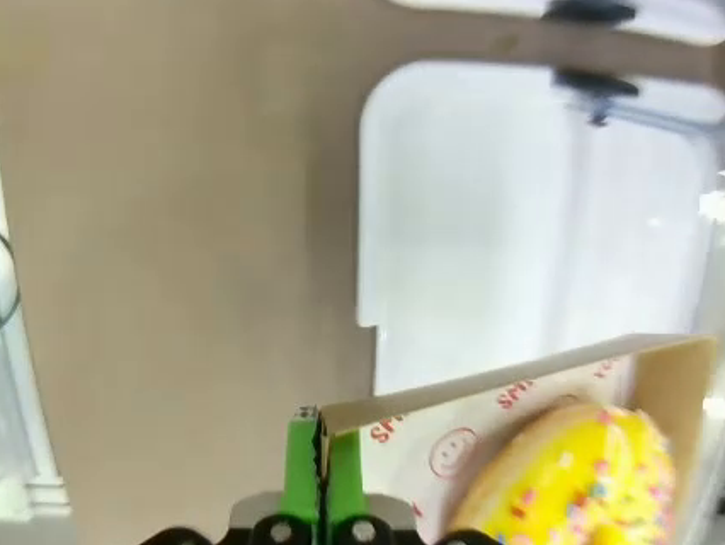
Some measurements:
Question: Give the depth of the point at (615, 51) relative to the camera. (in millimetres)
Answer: The camera is 413 millimetres from the point at (615, 51).

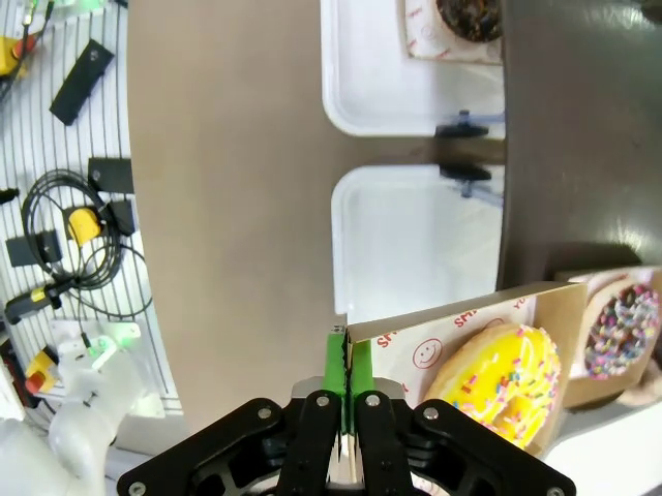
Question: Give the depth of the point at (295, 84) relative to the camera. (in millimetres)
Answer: The camera is 401 millimetres from the point at (295, 84).

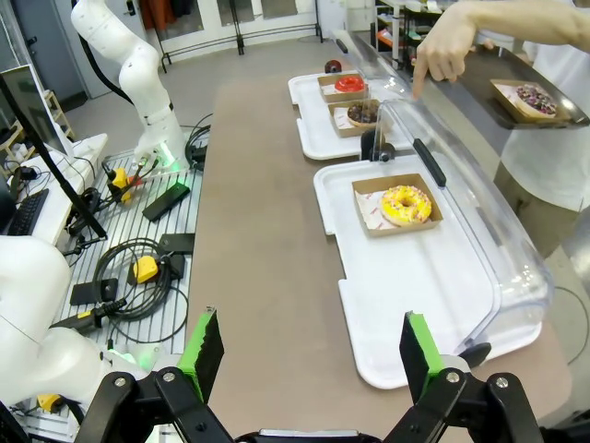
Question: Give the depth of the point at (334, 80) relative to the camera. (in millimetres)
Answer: The camera is 969 millimetres from the point at (334, 80).

